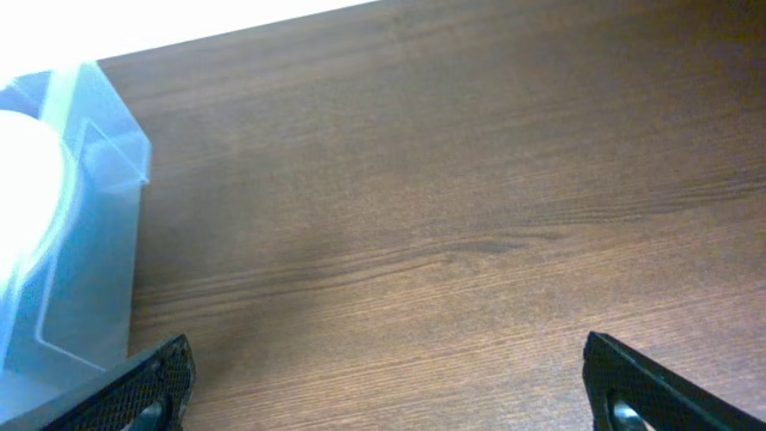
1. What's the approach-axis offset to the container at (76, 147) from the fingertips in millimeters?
About 226mm
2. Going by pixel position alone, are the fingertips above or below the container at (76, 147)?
Below
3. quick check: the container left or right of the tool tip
Left
